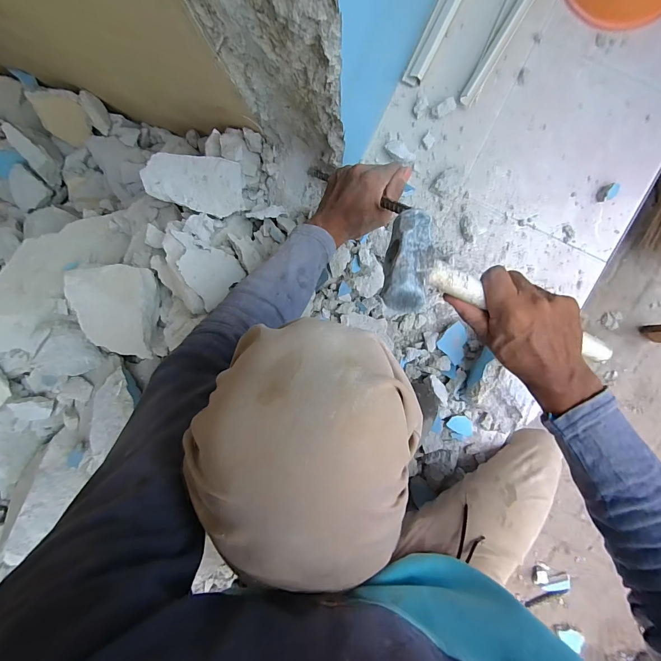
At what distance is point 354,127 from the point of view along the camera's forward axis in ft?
2.819

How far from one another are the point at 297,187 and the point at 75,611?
603 mm

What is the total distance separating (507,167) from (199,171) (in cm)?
55.4

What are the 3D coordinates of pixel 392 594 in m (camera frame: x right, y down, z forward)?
(0.055, 0.236, 0.306)

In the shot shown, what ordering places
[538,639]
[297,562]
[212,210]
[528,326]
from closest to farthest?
[297,562], [538,639], [528,326], [212,210]

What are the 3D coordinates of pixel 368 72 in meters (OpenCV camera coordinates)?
(0.089, -0.597, 0.793)

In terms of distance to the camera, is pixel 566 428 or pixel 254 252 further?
pixel 254 252

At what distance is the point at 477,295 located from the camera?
0.343 metres

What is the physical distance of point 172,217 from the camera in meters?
0.658

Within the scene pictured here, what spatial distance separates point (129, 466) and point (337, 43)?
390mm

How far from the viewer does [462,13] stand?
635 millimetres

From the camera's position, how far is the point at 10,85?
1.148 meters

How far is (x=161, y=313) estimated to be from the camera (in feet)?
2.085

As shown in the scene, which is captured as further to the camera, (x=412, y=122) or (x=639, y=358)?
(x=639, y=358)

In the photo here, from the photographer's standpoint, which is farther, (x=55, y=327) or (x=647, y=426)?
(x=647, y=426)

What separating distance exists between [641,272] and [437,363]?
1064 millimetres

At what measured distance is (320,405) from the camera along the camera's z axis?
164 millimetres

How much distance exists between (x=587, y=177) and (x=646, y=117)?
0.149 m

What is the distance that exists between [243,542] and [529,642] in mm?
231

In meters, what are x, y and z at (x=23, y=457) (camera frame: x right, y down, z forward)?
(-0.681, 0.282, 0.760)

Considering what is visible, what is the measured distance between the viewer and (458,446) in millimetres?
678

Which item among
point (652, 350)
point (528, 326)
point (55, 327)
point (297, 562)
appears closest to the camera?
point (297, 562)

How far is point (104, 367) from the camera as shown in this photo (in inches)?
27.13
